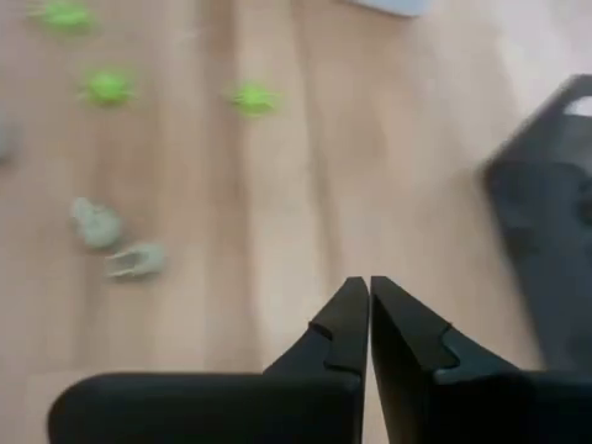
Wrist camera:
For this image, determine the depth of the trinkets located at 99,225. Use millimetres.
194 millimetres.
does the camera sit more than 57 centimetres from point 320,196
No.
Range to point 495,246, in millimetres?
261 millimetres.
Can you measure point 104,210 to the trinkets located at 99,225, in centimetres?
0.8 centimetres.
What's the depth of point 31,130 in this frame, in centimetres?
20.2 centimetres.
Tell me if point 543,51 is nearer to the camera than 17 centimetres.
No.
